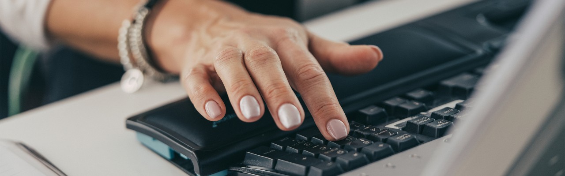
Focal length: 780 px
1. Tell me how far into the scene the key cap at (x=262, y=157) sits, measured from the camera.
Roughly 0.482 m.
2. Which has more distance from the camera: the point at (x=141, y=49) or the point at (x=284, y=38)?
Probably the point at (x=141, y=49).
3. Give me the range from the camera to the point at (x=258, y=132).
Looks like 0.516 m.
